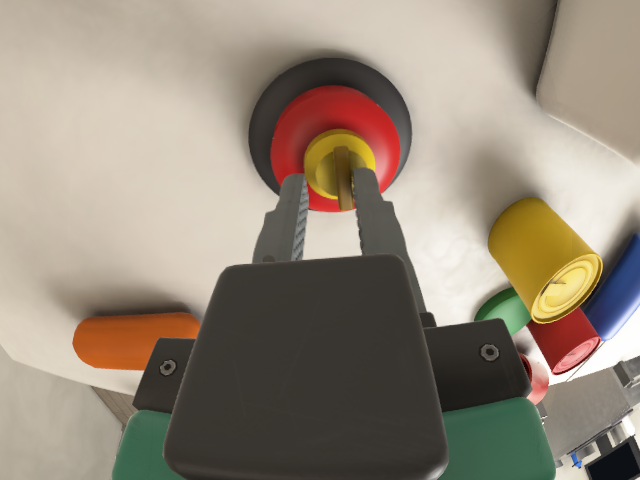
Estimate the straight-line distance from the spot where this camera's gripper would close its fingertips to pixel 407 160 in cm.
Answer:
10.0

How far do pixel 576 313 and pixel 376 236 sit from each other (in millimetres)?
383

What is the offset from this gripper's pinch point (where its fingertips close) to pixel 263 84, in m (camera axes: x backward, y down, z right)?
(-0.031, -0.076, -0.044)

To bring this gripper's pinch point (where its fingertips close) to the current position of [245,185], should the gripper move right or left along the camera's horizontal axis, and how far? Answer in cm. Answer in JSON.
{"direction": "left", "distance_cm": 6.3}

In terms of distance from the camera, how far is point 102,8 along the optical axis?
0.147 meters

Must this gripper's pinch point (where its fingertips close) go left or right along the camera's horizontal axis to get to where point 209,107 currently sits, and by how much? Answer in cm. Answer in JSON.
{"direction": "left", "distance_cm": 8.3}

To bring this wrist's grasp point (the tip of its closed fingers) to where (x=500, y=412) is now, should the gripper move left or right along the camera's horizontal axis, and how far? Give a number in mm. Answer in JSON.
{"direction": "right", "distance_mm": 26}

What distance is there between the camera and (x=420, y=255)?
295 mm

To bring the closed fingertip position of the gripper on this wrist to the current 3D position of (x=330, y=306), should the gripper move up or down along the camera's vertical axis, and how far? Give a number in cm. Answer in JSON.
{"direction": "down", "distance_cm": 3.8}

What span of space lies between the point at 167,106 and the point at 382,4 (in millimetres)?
164

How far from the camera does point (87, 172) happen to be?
220mm

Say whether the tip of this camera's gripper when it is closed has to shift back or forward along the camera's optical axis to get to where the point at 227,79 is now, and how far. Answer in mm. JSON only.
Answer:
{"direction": "forward", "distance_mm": 27}

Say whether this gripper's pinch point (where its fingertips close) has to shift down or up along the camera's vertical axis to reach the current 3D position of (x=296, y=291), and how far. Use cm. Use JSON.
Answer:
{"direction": "down", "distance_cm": 3.6}

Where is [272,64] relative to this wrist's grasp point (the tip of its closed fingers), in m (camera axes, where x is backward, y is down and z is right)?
(-0.023, -0.088, -0.037)

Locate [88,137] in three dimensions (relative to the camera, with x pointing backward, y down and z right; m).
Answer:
(-0.202, -0.083, -0.187)

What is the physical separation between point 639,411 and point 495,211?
4.581 meters

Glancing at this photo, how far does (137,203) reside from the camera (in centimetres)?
24.2

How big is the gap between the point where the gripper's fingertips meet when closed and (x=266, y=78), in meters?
0.094

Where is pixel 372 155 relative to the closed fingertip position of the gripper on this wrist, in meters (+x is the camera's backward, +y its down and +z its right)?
(-0.005, -0.018, 0.024)

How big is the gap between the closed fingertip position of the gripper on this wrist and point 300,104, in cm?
5.0
